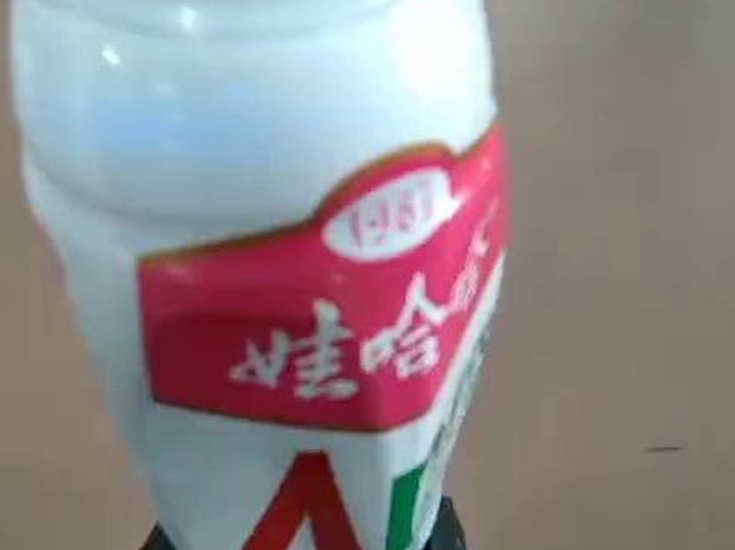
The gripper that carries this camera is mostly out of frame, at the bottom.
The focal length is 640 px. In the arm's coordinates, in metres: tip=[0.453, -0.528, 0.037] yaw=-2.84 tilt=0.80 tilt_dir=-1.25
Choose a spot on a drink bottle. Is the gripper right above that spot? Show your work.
Drink bottle: pixel (298, 293)
Going straight down, the gripper lands at: (315, 525)
Gap right in the image ≈ 0.007 m (measured in the arm's xy plane; from this camera angle, the point appears left of the landing spot)
Gap up in the image ≈ -0.019 m (measured in the arm's xy plane; from this camera angle, the point appears above the landing spot)
Image right, in the arm's axes = (cos(yaw), sin(yaw)) = (cos(-2.84), sin(-2.84)) = (-0.955, -0.297)
Image up, in the arm's axes = (-sin(yaw), cos(yaw)) = (0.297, -0.955)
Move = gap right × image right + gap up × image up = 0.007 × (-0.955, -0.297) + (-0.019) × (0.297, -0.955) = (-0.012, 0.016) m
Goal = tip + move = (0.453, -0.528) + (-0.012, 0.016) = (0.441, -0.512) m
Distance to move = √((-0.012)² + 0.016²) = 0.02000 m
Lined up (within 0.02 m)? 0.02000 ≥ 0.02, so no
